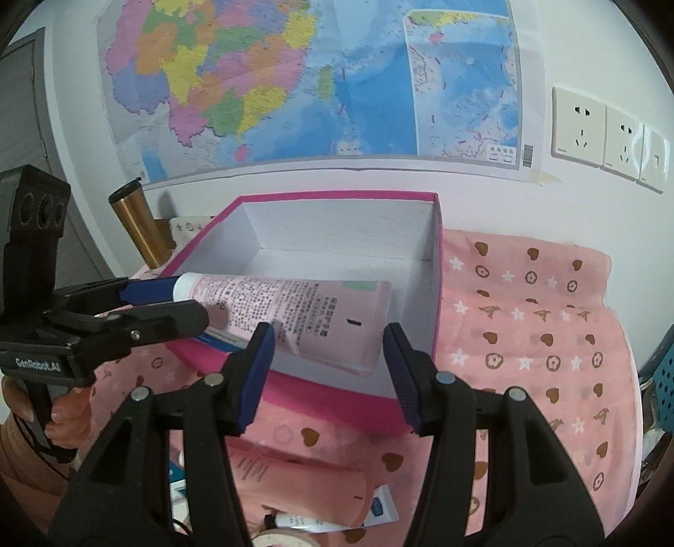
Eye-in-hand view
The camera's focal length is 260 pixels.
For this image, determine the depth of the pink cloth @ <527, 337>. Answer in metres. The estimated depth of the pink cloth @ <527, 337> from the camera is 0.223m.
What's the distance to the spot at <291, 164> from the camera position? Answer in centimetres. Looking through the camera, the spot at <291, 164> is about 36.3cm away.
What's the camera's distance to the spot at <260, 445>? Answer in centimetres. From the viewpoint of this photo, the spot at <260, 445> is 19.5cm away.
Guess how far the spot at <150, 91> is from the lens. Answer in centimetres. The spot at <150, 91> lies at roughly 35.5cm from the camera.
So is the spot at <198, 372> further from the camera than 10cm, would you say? Yes
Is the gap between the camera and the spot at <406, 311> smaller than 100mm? No
